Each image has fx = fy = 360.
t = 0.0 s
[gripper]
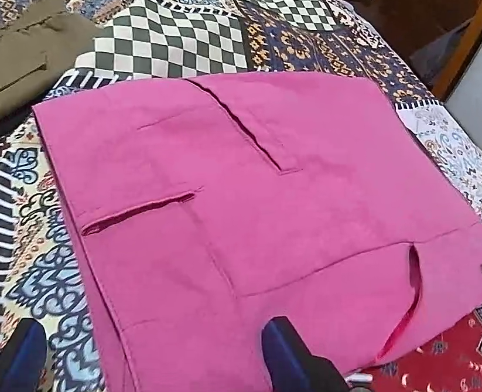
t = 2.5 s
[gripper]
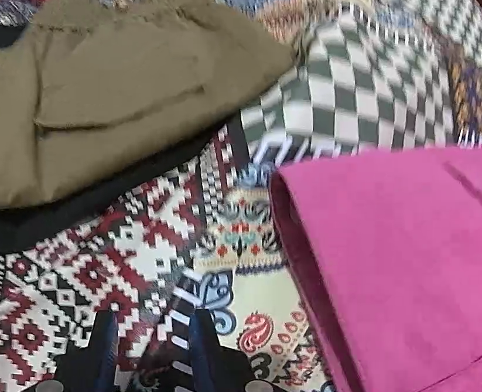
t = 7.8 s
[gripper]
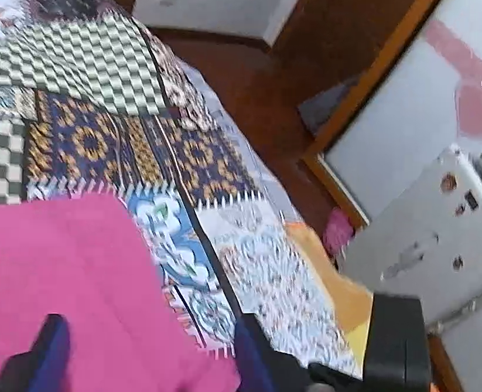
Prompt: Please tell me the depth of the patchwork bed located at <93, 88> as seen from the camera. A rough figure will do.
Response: 438 millimetres.

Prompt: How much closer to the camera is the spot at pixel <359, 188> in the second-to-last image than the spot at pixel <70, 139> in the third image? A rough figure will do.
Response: 195 millimetres.

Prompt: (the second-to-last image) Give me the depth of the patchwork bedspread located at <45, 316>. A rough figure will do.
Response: 170 millimetres.

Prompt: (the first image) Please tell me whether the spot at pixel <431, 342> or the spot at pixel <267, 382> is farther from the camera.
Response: The spot at pixel <431, 342>.

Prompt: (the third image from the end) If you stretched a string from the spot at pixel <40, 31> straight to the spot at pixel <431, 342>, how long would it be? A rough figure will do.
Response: 433 millimetres.

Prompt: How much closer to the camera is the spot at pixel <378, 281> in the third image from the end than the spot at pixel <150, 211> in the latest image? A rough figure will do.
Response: 231 millimetres.

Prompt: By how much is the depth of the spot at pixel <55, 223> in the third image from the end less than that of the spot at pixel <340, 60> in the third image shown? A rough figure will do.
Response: 1774 millimetres.

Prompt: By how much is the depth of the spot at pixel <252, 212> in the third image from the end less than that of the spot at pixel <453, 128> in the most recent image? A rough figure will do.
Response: 927 millimetres.

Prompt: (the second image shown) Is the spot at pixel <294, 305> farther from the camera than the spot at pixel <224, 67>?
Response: No.

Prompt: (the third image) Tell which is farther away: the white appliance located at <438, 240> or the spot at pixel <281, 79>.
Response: The spot at pixel <281, 79>.

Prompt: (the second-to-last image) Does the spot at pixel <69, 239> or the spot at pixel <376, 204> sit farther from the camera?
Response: The spot at pixel <69, 239>.

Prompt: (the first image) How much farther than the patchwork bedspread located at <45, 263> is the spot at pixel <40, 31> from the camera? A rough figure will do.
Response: 183 millimetres.

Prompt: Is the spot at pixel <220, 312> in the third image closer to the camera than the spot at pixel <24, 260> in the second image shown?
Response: No.

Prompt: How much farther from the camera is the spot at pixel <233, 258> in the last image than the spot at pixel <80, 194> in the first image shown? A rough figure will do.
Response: 220 millimetres.

